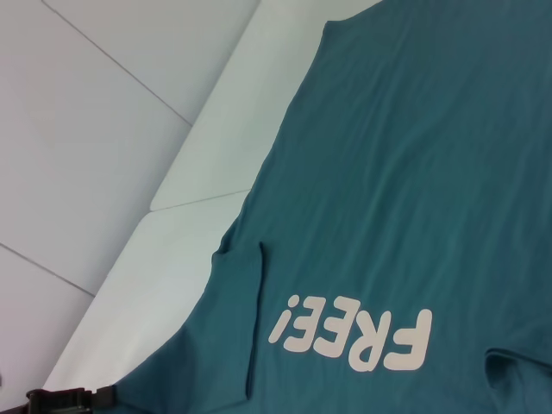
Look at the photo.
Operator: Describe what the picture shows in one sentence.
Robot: A teal shirt with the word "FREE!" printed in pale letters lies spread out on a white surface, with large pale panels or tiles beyond it and part of a dark gripper at the lower left edge.
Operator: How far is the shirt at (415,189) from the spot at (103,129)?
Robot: 25.6 in
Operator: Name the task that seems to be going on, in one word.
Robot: Folding
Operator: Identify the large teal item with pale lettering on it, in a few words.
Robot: A T-shirt
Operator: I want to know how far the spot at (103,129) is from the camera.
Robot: 36.8 in
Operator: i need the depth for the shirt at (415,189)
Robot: 18.5 in
